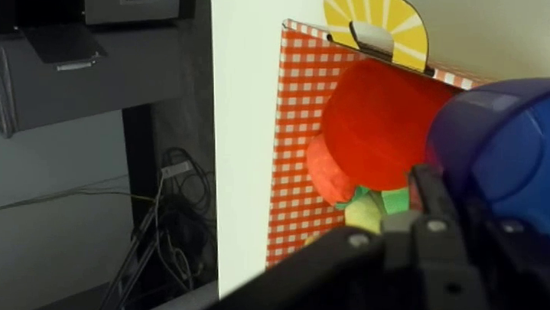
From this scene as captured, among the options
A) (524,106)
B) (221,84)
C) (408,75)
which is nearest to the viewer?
(524,106)

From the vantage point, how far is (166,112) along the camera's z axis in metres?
2.978

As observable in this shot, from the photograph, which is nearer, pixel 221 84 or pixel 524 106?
pixel 524 106

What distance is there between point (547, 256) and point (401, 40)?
19.7cm

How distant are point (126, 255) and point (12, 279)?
611mm

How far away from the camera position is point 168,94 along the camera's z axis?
2590mm

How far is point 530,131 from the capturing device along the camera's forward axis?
15.4 centimetres

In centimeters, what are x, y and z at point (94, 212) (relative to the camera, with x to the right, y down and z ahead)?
(-101.3, 32.1, 333.4)

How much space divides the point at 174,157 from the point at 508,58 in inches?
108.73

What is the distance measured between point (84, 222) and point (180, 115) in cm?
95.7

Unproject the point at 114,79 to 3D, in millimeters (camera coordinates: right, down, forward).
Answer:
(-658, -313, 2398)

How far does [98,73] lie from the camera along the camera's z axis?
92.38 inches

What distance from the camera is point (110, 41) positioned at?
2.321 metres

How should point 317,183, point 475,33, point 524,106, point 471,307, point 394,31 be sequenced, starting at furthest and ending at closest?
point 317,183 > point 475,33 > point 394,31 > point 524,106 > point 471,307

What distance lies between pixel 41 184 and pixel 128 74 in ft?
3.344

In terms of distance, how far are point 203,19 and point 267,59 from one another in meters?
1.975

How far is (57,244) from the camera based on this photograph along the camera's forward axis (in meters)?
3.304

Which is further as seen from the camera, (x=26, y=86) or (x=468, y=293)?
(x=26, y=86)

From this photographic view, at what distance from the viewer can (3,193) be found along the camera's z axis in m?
2.998

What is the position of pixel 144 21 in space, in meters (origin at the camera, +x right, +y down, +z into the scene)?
(-0.563, -0.581, 2.492)

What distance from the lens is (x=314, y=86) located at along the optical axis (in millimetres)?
407

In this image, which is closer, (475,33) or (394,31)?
(394,31)

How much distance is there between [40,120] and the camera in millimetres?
2275
